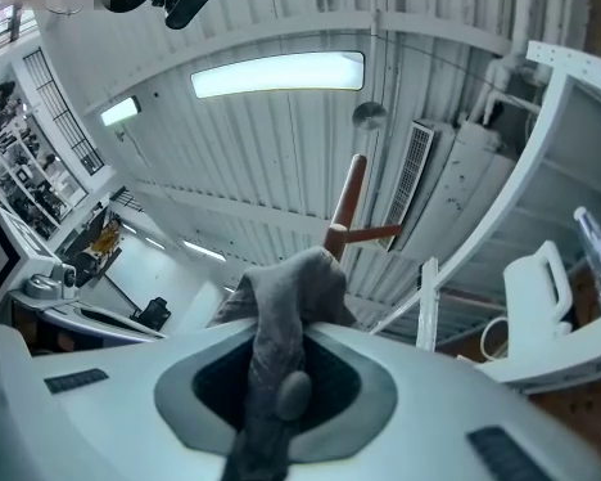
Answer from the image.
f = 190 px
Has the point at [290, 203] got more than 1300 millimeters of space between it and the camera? yes
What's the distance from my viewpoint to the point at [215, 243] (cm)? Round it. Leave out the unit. 434
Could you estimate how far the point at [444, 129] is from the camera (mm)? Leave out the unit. 960
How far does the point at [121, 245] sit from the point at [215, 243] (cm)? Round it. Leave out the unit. 464
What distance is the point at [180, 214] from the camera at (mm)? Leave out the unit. 3826
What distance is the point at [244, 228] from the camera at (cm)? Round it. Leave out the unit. 324
